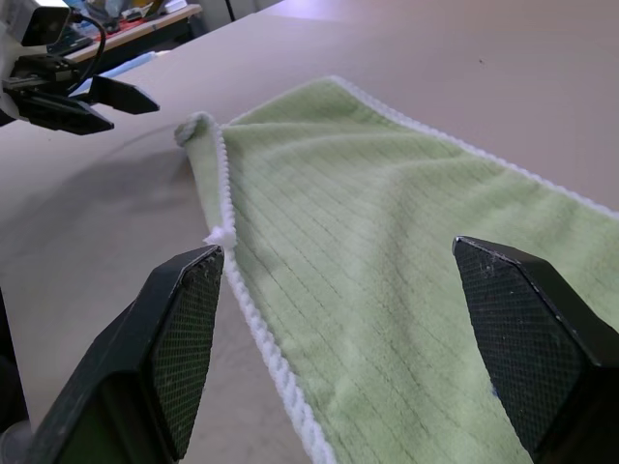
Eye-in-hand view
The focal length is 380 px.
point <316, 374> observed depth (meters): 0.166
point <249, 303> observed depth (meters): 0.205
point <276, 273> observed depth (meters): 0.218
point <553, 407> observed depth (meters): 0.062
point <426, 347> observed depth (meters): 0.163
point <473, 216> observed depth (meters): 0.212
